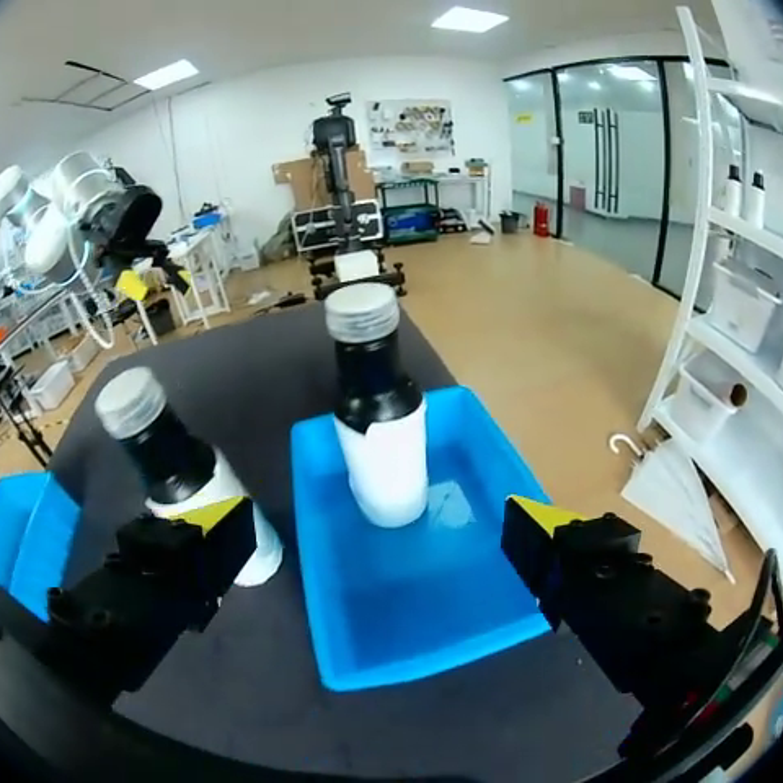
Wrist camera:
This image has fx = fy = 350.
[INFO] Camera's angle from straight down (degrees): 52°
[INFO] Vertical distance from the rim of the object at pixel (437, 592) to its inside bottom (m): 0.071 m
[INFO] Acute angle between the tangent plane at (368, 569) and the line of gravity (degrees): 89°
